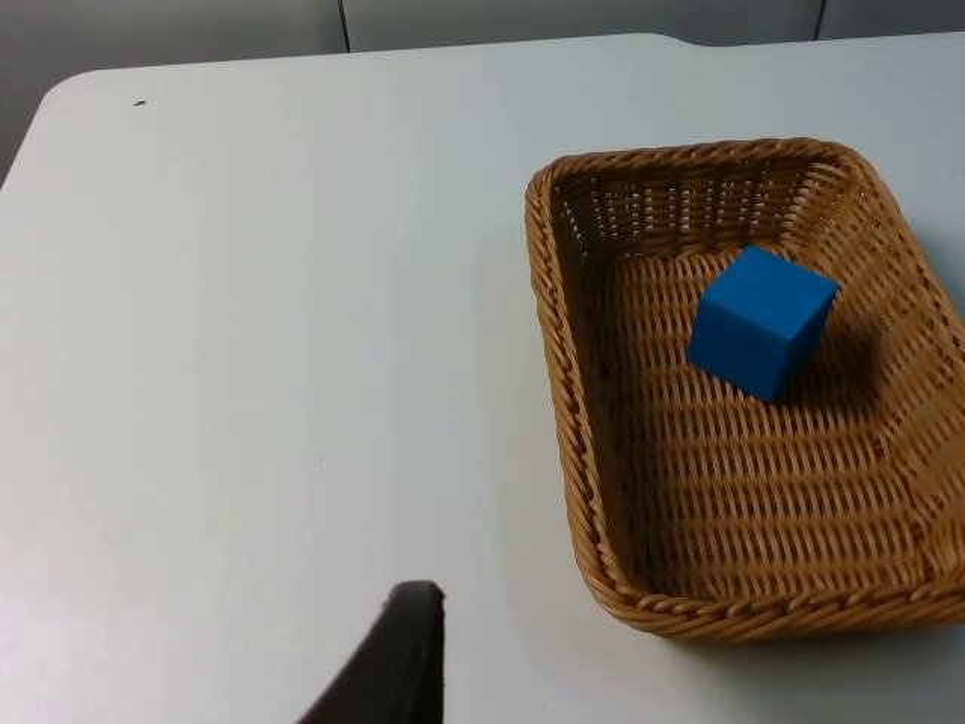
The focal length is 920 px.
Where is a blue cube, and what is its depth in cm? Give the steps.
Position in the image: (762, 320)
Edge pixels: (727, 381), (787, 261)
Size in pixels = sqrt((787 - 727)^2 + (381 - 261)^2) = 134 px
Actual size: about 6.9 cm
Distance from the camera = focal length * actual size / size in pixels = 920 * 6.9 / 134 = 47.4 cm
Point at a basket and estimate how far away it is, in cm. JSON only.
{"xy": [566, 409], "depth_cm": 42.8}
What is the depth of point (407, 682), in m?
0.082
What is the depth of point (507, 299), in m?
0.568
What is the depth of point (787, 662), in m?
0.411
